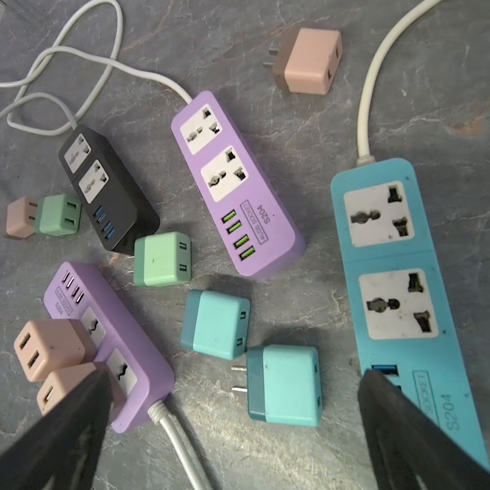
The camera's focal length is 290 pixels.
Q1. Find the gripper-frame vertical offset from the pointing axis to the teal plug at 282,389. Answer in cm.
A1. down 8.3

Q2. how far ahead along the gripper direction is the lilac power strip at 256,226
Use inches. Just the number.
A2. 4.9

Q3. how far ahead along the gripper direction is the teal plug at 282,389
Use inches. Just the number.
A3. 2.2

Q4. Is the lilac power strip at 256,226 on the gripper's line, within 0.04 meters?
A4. Yes.

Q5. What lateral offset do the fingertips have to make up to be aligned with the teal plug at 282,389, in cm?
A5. right 3.3

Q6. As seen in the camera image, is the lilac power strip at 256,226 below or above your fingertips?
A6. Above.

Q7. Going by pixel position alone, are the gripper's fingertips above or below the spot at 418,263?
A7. Below.

